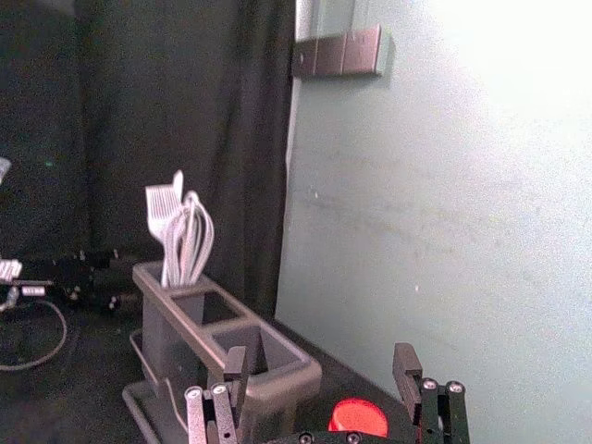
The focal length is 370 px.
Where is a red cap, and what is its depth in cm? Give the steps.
Location: (354, 413)
Edges: (332, 413), (386, 419)
Apparent size = sqrt((386 - 332)^2 + (419 - 413)^2) = 54 px
Real size ≈ 2.9 cm
Distance = focal length * real size / apparent size = 370 * 2.9 / 54 = 19.9 cm
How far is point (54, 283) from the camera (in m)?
0.42
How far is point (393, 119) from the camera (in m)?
0.78
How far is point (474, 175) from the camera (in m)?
0.67
